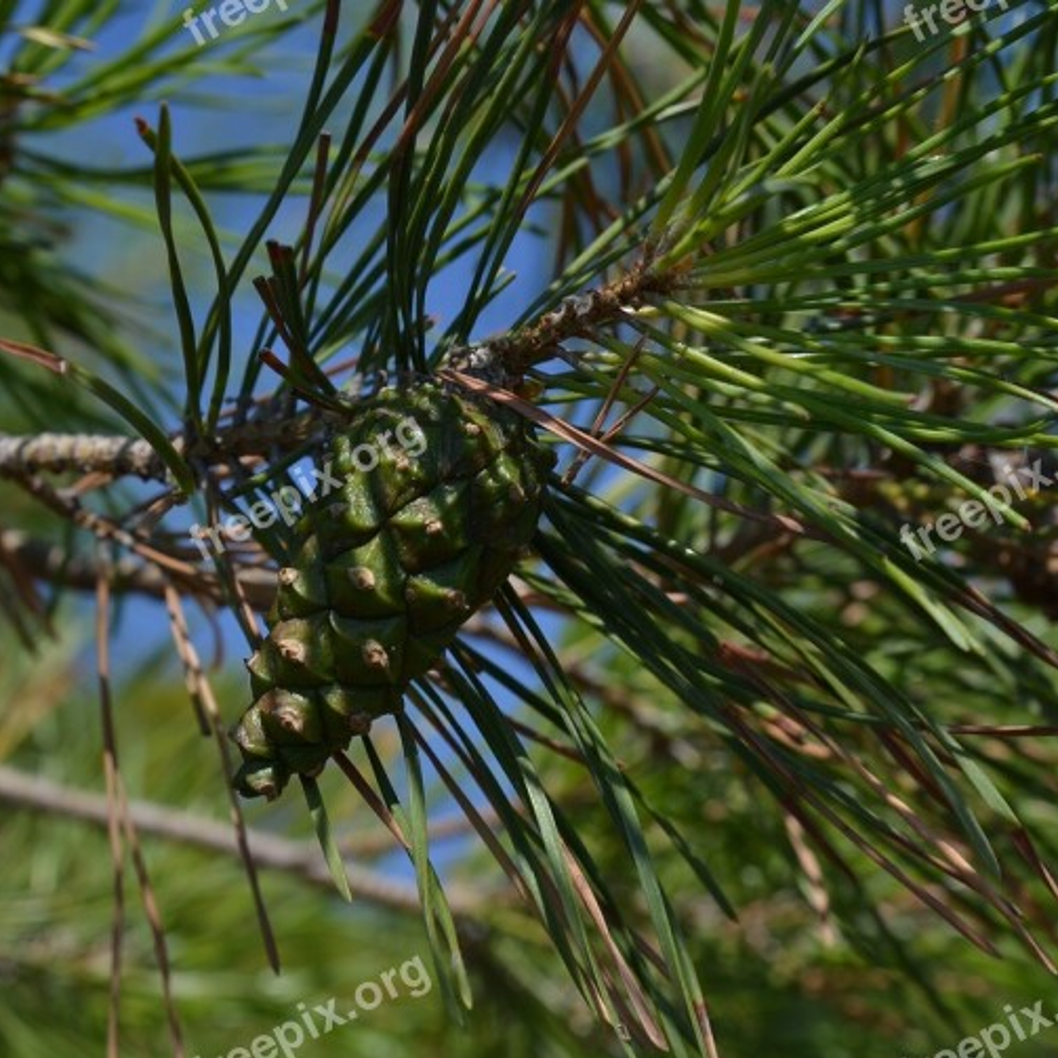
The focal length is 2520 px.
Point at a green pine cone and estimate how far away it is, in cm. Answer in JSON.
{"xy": [385, 573], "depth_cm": 26.6}
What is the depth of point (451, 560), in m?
0.27
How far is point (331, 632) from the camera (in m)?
0.27
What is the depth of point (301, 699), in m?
0.27
